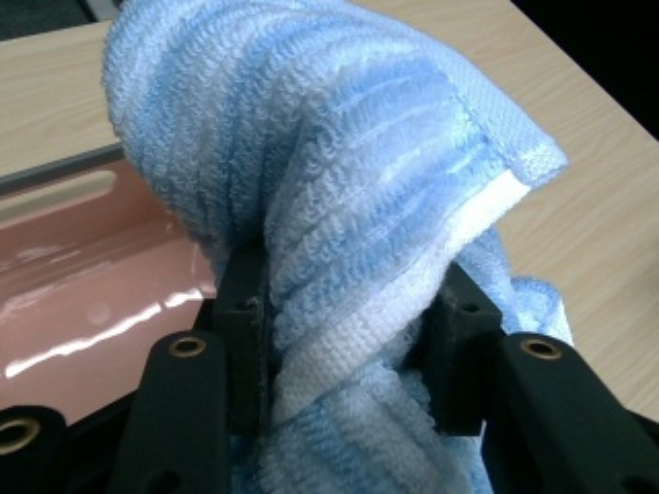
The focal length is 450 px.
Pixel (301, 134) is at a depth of 3.2 inches.
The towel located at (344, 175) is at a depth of 3.1 inches.
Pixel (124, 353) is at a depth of 11.3 inches.
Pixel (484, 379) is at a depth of 3.1 inches.
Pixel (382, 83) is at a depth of 3.3 inches.
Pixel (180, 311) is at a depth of 12.2 inches.
